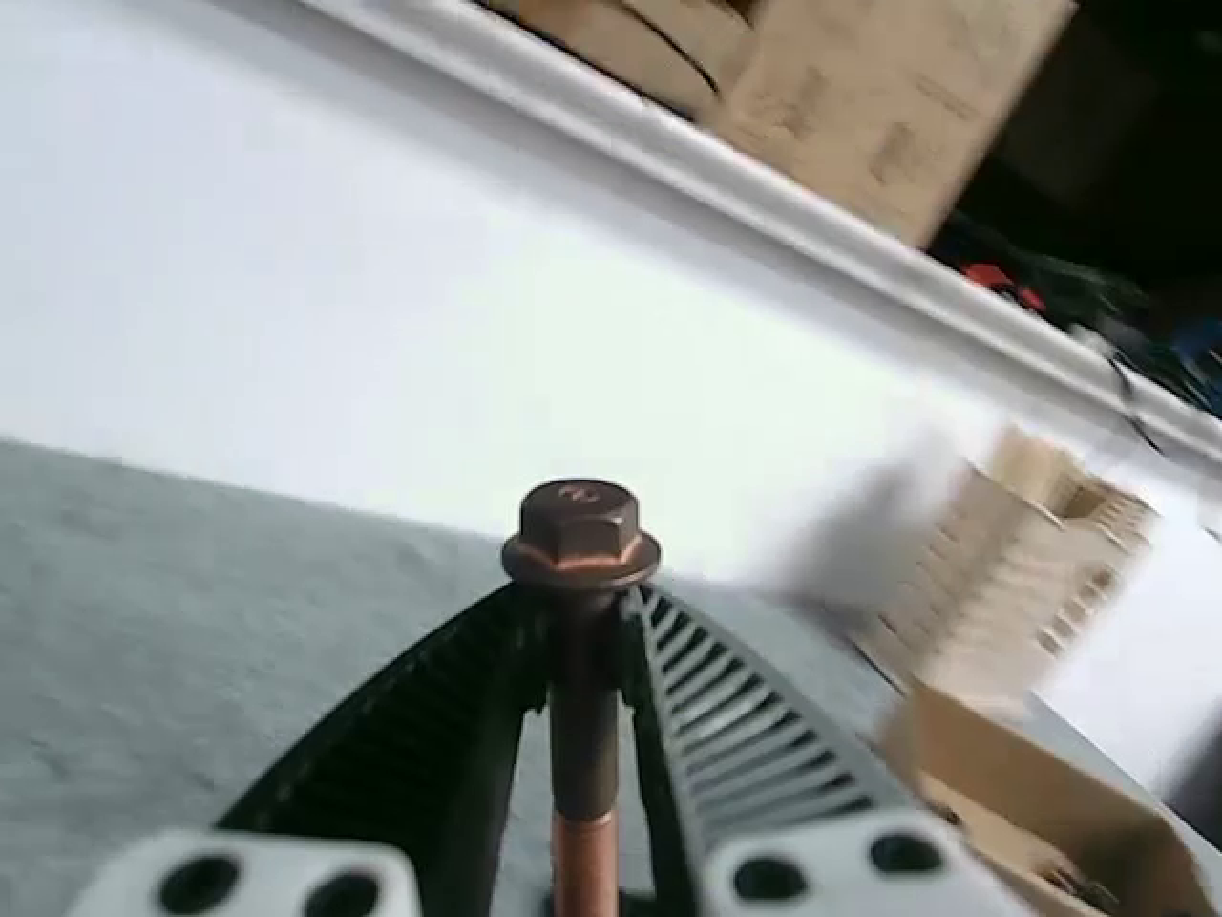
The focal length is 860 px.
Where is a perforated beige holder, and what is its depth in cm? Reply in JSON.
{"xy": [1028, 553], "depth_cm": 55.0}
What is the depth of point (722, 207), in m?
0.469
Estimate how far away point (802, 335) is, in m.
0.554
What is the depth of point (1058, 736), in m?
0.640
